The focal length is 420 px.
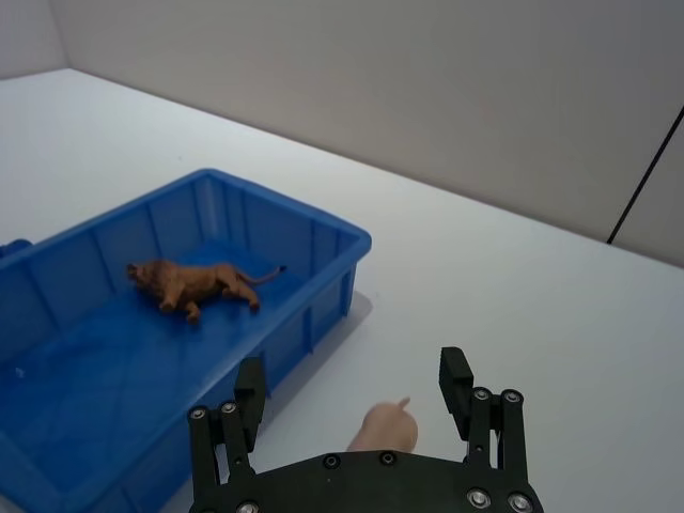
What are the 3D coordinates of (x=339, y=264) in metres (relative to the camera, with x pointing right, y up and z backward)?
(-0.001, -0.005, -0.286)

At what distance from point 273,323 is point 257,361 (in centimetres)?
7.3

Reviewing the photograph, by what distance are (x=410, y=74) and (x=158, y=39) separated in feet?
1.41

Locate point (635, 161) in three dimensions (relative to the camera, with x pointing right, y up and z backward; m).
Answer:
(0.296, 0.096, -0.418)

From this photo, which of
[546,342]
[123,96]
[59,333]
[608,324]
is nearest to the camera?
[59,333]

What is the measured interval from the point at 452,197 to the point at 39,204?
466 mm

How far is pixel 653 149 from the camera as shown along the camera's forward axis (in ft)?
1.33

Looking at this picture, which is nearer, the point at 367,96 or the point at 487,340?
the point at 487,340

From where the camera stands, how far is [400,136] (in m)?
0.54

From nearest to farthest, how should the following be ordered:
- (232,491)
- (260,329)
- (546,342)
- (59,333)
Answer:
1. (232,491)
2. (260,329)
3. (59,333)
4. (546,342)

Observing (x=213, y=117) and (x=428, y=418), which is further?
(x=213, y=117)

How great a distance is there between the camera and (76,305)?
1.016ft

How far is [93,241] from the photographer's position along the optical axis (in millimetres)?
304

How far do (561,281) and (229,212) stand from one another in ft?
1.05

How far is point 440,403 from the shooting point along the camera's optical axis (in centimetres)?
28.7

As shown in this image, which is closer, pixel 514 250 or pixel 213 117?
pixel 514 250

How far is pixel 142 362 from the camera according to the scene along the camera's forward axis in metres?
0.29

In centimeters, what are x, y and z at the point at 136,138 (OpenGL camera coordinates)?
(-28.8, 16.8, -59.1)

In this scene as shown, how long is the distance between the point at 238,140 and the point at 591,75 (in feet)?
1.44

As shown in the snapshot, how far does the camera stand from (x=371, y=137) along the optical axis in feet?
1.84

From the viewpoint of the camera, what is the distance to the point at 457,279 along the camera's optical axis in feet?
1.28

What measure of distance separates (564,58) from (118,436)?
0.49m

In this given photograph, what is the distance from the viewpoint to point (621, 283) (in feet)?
1.33
